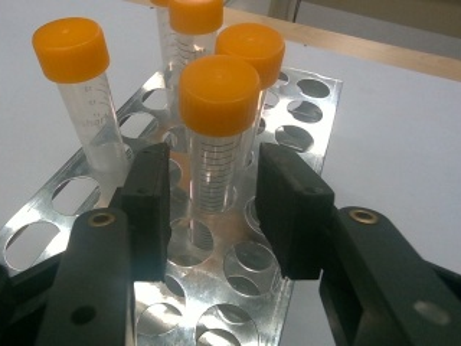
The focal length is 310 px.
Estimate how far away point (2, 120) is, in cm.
25.4
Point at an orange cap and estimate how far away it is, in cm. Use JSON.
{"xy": [69, 43], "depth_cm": 8.7}
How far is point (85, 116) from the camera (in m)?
0.11
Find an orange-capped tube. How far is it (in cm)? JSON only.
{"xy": [219, 80], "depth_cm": 7.7}
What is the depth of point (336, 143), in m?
0.25
